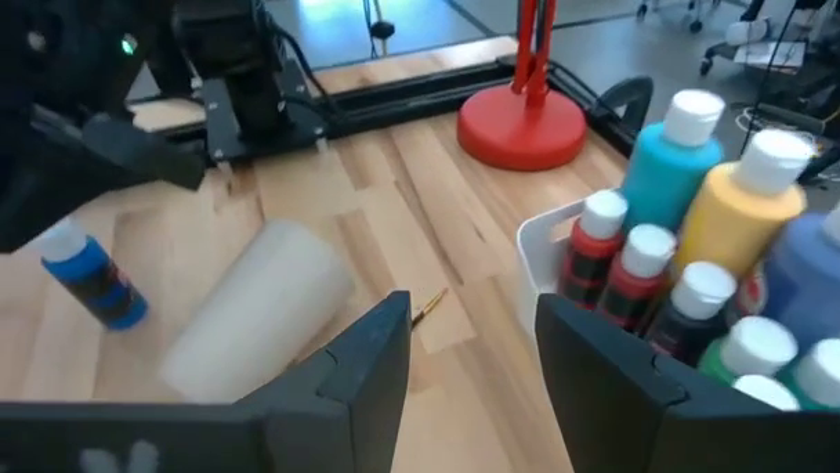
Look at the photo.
Question: Is the small blue paint bottle at x=78, y=263's pixel x-coordinate greater than half the image width?
Answer: no

Question: If I push the small blue paint bottle at x=78, y=263 from its right side, will it move toward the centre or away from the centre of the photo?
Answer: away from the centre

